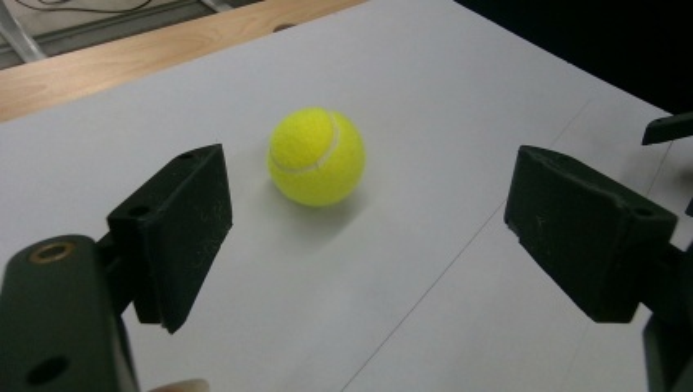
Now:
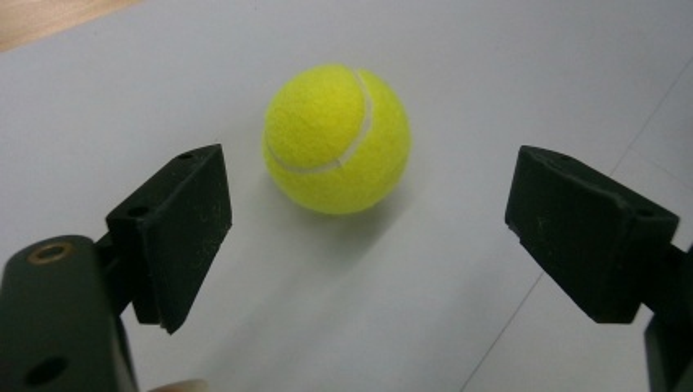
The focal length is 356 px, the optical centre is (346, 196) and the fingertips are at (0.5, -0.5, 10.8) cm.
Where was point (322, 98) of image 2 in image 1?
[307, 126]
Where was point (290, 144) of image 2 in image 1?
[287, 154]
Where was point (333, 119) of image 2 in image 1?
[314, 138]
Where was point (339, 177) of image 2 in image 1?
[317, 174]
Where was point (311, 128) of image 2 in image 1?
[300, 143]
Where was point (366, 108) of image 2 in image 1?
[335, 132]
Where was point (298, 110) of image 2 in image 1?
[292, 133]
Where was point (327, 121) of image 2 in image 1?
[311, 139]
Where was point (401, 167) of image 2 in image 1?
[358, 172]
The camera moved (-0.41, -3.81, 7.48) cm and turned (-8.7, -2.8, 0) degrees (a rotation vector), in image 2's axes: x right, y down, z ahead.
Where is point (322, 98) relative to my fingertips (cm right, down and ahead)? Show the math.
Same point in image 1: (307, 126)
Lens distortion: small
Corrected for the turn = (307, 126) rotated by (8.7, 2.8, 0) degrees = (323, 68)
Shift in y = 68 - 98 = -30 px
Pixels from centre = 68 - 196 = -128 px
Depth = (focal length × move down - pixels from centre × move ahead) / shift = (356 × (-3.81) - (-128) × 7.48) / (-30) = (-1356.36 - (-957.44)) / (-30) = -398.92 / (-30) = 13.3 cm
Right of the camera = (x - centre x) × depth / focal length = (322 - 346) × 13.3 / 356 = -0.9 cm
Down from the camera = (y - centre y) × depth / focal length = (98 - 196) × 13.3 / 356 = -3.7 cm
From the fingertips = (right, down, depth) - fingertips = (-0.9, -3.7, 13.3) - (0.5, -0.5, 10.8) = (-1.4, -3.2, 2.5) cm
Would the fingertips close on that exact spot? no
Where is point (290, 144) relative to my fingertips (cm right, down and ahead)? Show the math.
Same point in image 1: (287, 154)
Lens distortion: small
Corrected for the turn = (287, 154) rotated by (8.7, 2.8, 0) degrees = (303, 98)
Shift in y = 98 - 144 = -46 px
Pixels from centre = 98 - 196 = -98 px
Depth = (focal length × move down - pixels from centre × move ahead) / shift = (356 × (-3.81) - (-98) × 7.48) / (-46) = (-1356.36 - (-733.04)) / (-46) = -623.32 / (-46) = 13.6 cm
Right of the camera = (x - centre x) × depth / focal length = (290 - 346) × 13.6 / 356 = -2.1 cm
Down from the camera = (y - centre y) × depth / focal length = (144 - 196) × 13.6 / 356 = -2.0 cm
From the fingertips = (right, down, depth) - fingertips = (-2.1, -2.0, 13.6) - (0.5, -0.5, 10.8) = (-2.6, -1.5, 2.8) cm
Would the fingertips close on that exact spot? no
